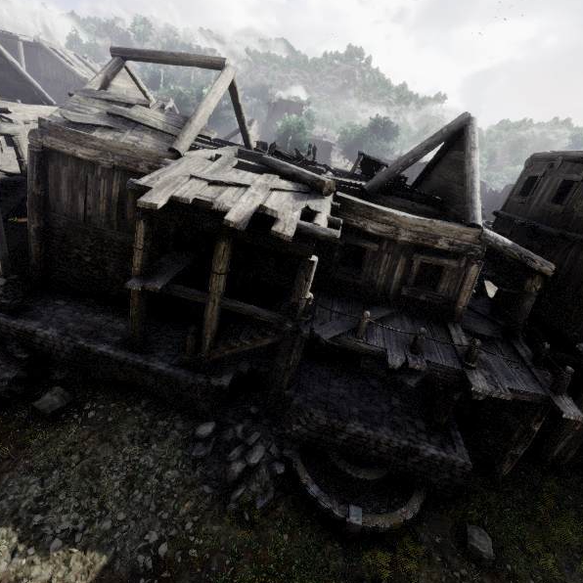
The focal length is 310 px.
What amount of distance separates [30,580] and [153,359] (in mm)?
5204

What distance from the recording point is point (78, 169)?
10101mm

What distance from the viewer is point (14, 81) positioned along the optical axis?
1792cm

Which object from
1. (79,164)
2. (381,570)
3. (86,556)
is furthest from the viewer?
(79,164)

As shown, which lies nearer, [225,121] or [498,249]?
[498,249]

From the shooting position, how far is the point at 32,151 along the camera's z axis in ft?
32.2

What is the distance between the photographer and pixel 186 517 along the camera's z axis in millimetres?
7653

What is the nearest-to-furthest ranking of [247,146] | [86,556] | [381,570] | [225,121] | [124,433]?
[86,556], [381,570], [124,433], [247,146], [225,121]

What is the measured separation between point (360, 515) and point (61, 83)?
4413 centimetres

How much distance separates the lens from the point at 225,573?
22.8 ft

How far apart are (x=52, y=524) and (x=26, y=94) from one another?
22639 millimetres

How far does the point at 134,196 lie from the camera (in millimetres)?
10191

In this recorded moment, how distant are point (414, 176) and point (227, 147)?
3941cm

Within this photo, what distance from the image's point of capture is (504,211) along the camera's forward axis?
16201 mm

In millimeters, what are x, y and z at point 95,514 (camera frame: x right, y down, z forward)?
(-4658, 5270, 7324)

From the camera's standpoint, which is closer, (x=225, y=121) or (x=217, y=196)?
(x=217, y=196)

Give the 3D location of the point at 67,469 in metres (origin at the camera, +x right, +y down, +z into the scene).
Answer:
(-5.81, 4.58, 7.96)

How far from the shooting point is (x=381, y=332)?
9107mm

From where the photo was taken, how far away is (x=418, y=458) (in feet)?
28.4

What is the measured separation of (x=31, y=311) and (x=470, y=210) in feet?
48.1

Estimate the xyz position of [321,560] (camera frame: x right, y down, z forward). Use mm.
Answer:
(694, 6323, 7425)

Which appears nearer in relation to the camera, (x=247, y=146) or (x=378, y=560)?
(x=378, y=560)

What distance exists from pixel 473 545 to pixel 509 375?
4402mm
